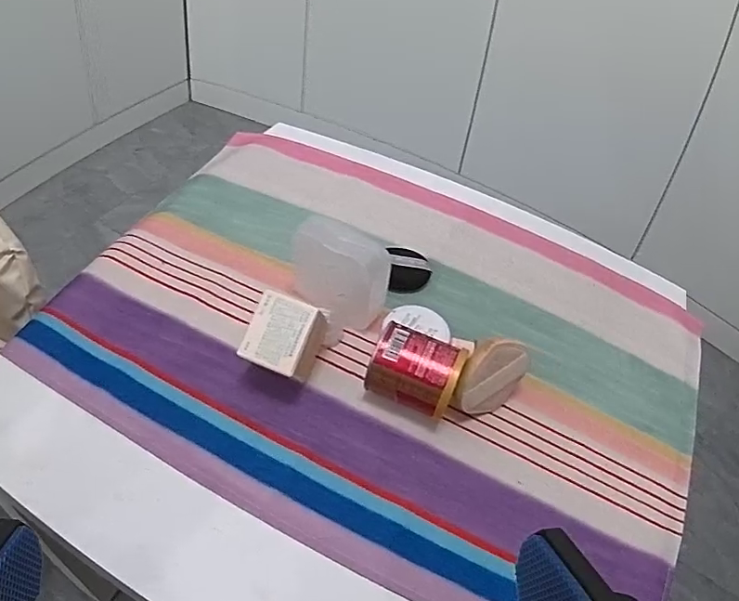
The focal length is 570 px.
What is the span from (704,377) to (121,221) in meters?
1.414

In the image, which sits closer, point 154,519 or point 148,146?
point 154,519

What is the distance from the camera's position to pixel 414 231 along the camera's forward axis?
1.929 feet

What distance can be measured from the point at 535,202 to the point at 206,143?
887 mm

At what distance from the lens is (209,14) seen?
1.466m

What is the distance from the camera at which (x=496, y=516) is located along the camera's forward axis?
376 mm

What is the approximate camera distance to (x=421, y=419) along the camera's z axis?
426 mm

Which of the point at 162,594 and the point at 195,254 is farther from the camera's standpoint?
the point at 195,254

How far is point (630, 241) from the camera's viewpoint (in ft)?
4.076

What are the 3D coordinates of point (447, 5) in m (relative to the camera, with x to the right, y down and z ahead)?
(0.194, -0.651, 1.143)

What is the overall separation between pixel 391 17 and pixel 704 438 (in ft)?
3.785

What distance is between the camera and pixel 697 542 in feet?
2.902

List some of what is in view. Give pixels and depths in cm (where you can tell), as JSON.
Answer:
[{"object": "low white table", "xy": [235, 568], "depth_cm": 32.4}, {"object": "black disc", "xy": [408, 265], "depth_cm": 52.4}, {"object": "striped cloth", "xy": [179, 390], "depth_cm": 41.0}, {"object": "white disc", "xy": [417, 320]}, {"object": "small beige carton", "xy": [282, 334], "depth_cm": 39.1}, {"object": "red can", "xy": [412, 367], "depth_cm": 39.7}]

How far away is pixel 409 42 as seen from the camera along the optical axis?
1.246m

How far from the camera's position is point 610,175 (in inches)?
46.48

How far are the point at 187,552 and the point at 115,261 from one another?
11.38 inches

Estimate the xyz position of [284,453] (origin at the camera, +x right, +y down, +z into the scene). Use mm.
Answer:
(-58, 107, 387)

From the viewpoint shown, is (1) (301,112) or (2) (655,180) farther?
(1) (301,112)
